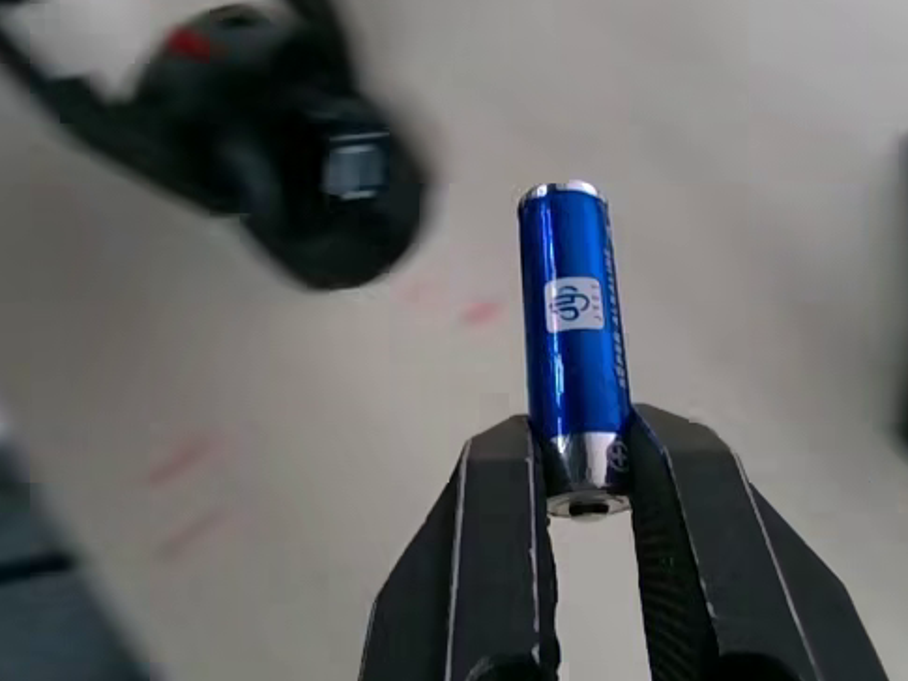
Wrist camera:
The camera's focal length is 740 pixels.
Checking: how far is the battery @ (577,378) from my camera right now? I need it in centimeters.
9.8cm
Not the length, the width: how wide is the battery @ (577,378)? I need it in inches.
0.5in
